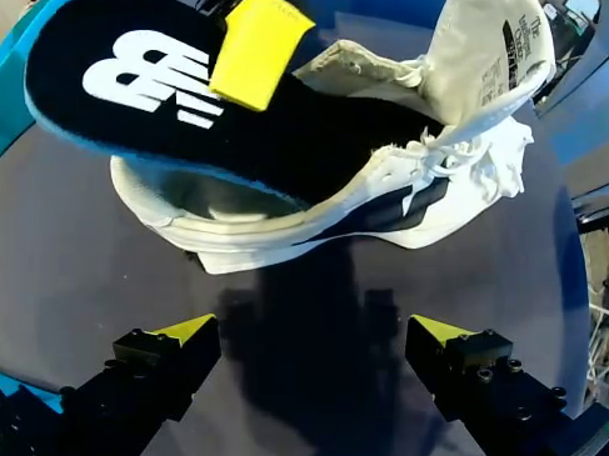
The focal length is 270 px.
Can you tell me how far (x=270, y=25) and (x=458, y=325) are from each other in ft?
0.761

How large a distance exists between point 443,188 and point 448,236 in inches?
3.00

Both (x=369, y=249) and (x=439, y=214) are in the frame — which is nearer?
(x=439, y=214)

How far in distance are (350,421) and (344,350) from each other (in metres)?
0.066

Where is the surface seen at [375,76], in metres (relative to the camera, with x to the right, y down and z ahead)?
(0.034, -0.073, 0.110)

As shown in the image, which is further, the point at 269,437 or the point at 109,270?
the point at 109,270

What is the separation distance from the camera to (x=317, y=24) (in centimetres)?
24.5

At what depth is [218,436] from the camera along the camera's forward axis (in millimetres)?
165

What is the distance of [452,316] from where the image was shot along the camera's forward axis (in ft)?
0.603

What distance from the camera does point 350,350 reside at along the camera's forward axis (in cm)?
18.1

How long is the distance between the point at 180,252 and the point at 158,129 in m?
0.157

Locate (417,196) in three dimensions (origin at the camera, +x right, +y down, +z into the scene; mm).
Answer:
(61, -17, 135)

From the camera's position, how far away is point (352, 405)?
17.2cm

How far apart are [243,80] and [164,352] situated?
8.5 centimetres

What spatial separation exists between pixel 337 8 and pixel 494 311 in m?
0.390

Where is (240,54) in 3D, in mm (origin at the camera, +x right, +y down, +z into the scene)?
(-19, -51, 64)

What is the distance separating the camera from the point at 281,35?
0.215ft

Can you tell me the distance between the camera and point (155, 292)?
0.619ft

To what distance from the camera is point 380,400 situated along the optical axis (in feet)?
0.564

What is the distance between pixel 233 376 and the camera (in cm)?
17.7
